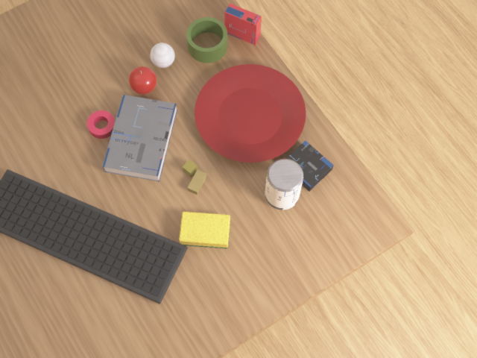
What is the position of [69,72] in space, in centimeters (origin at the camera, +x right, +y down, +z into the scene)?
(-39.3, -24.7, 167.8)

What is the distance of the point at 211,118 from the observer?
162.2cm

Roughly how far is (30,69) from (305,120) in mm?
651

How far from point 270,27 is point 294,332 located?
1.06 metres

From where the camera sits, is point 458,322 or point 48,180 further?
point 458,322

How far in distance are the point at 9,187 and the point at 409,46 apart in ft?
4.95

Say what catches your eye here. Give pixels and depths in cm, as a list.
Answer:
- can (283,183): 145.0 cm

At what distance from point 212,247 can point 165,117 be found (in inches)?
12.35

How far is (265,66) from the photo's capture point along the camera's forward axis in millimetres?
1661

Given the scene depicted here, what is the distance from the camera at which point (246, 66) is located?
1.66 metres

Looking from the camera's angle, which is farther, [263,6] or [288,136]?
[263,6]

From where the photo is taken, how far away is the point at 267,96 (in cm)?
165.1

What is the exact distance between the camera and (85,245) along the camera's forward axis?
1.49 m

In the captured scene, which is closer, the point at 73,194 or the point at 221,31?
the point at 73,194

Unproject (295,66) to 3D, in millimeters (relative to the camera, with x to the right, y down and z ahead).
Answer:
(194, -381, 2448)

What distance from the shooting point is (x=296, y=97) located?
1634 millimetres

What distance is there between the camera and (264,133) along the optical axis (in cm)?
161.4

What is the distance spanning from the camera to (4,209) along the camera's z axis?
1528 millimetres
